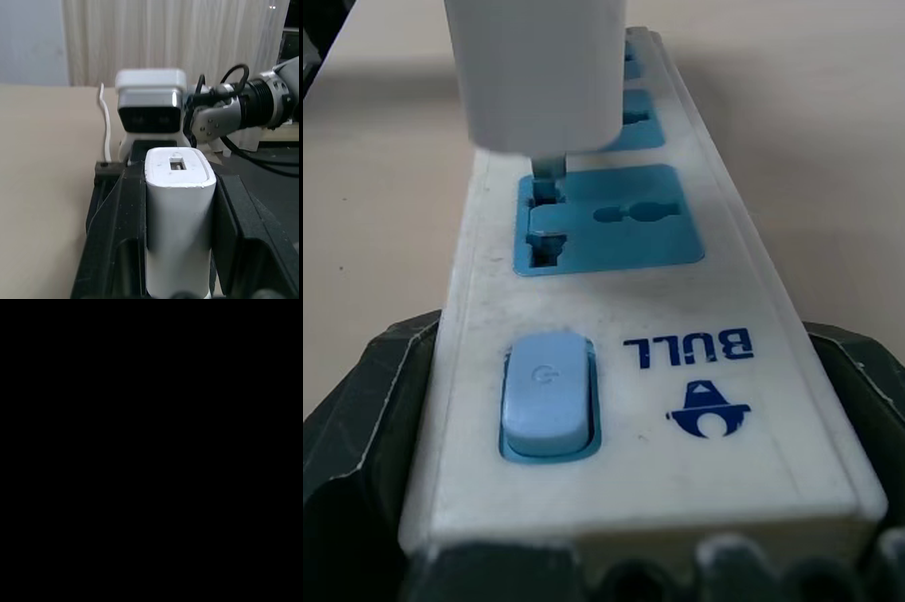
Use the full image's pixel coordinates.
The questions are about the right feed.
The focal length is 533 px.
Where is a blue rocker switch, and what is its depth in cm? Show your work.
Pixel: (548, 394)
Opposite edges: (502, 395), (593, 395)
Size in the image = 593 - 502 = 91 px
Physical size ≈ 1.1 cm
Depth = focal length × physical size / size in the image = 533 × 1.1 / 91 = 6.4 cm
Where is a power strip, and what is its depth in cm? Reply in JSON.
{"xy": [617, 294], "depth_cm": 8.0}
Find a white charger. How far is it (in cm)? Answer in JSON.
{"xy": [537, 44], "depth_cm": 6.5}
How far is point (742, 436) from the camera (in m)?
0.063
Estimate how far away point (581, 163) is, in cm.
10.8
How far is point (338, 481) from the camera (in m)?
0.057
